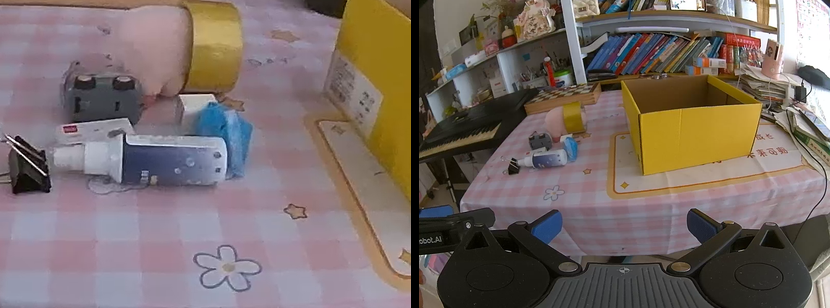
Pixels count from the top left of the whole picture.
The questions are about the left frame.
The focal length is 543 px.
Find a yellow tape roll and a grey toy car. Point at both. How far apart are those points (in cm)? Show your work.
Yellow tape roll: at (214, 47), depth ≈ 42.4 cm
Grey toy car: at (102, 94), depth ≈ 39.5 cm
Difference across the image ≈ 9.5 cm
Depth difference = 42.4 - 39.5 = 2.9 cm
Straight-line distance = √(difference across the image² + depth difference²) = √(9.5² + 2.9²) = 9.9 cm
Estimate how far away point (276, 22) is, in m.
0.65
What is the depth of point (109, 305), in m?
0.29
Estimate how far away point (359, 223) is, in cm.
36.7
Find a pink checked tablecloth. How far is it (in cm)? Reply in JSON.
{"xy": [91, 268], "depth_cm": 30.6}
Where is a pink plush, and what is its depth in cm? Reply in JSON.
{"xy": [153, 47], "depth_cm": 42.2}
